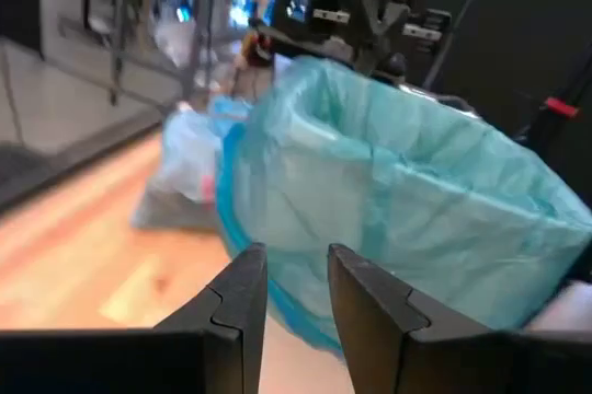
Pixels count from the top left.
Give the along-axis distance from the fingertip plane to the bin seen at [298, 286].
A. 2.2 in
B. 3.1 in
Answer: B. 3.1 in
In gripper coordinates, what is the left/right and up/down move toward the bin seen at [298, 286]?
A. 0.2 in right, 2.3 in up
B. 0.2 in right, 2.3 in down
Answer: B. 0.2 in right, 2.3 in down
